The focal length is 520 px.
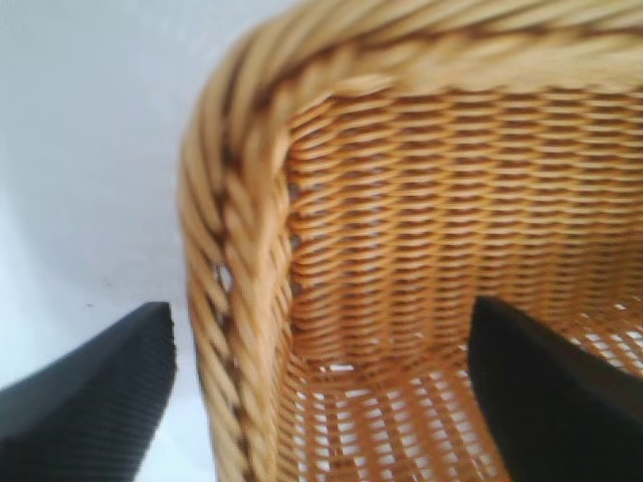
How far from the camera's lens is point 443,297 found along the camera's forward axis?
9.07 inches

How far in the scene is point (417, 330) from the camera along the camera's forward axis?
0.234 metres

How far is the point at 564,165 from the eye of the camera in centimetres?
22.1

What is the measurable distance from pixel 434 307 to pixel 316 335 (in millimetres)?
55

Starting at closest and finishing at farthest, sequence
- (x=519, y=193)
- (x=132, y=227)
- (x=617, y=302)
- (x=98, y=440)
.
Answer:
(x=98, y=440) < (x=132, y=227) < (x=519, y=193) < (x=617, y=302)

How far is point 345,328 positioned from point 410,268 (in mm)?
38

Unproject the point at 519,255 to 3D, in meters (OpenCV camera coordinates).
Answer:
(0.087, 0.013, 0.236)

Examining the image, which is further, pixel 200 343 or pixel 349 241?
pixel 349 241

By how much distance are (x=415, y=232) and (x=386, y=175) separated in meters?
0.031

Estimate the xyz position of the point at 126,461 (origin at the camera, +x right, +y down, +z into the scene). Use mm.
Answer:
(-38, 44, 98)

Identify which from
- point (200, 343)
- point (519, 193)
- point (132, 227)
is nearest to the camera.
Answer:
point (200, 343)

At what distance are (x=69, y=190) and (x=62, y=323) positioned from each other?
2.18 inches

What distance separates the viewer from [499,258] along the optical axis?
0.763 ft

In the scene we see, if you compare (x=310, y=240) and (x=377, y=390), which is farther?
(x=377, y=390)

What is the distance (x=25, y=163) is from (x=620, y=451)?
0.181m

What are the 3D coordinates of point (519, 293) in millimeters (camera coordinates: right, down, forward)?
(90, 31, 244)

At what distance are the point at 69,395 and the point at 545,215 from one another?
20.5 cm

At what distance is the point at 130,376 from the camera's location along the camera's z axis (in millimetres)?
99

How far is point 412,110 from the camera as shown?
0.620ft

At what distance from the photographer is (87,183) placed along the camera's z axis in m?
0.182

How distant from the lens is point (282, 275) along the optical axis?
0.646 feet

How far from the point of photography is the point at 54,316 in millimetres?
200

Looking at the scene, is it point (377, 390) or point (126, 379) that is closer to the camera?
point (126, 379)
